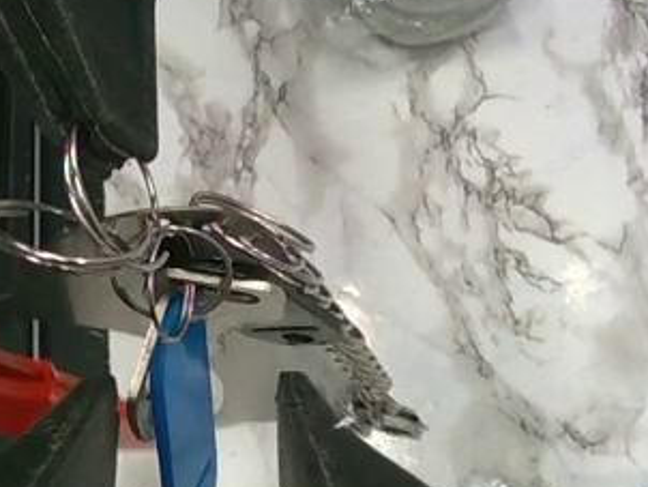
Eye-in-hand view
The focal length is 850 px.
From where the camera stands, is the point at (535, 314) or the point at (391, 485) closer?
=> the point at (391, 485)
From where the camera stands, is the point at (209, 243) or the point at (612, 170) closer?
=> the point at (209, 243)
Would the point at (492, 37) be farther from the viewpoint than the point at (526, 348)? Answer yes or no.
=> yes
